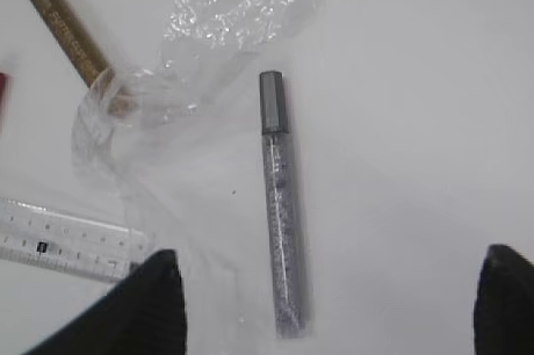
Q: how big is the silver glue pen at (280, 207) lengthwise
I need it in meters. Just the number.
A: 0.130
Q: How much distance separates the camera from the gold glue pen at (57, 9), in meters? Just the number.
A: 0.313
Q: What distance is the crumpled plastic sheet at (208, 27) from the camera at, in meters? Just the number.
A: 0.310
